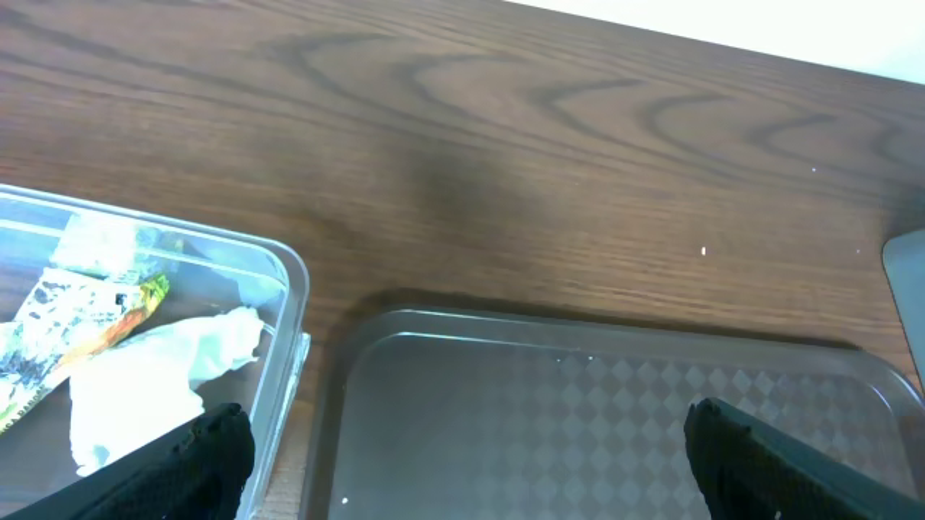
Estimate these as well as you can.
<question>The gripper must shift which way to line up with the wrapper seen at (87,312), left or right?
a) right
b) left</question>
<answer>b</answer>
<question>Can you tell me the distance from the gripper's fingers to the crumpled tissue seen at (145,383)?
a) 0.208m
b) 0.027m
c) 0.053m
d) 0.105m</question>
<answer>a</answer>
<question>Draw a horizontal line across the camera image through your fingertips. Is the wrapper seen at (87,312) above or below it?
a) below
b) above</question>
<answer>b</answer>
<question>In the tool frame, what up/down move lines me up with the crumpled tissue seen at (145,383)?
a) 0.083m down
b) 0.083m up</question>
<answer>a</answer>
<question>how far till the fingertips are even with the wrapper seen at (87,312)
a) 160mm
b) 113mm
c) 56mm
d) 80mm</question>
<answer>b</answer>
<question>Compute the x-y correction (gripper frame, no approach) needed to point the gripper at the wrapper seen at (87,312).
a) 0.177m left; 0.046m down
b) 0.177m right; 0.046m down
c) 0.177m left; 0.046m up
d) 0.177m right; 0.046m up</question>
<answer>a</answer>
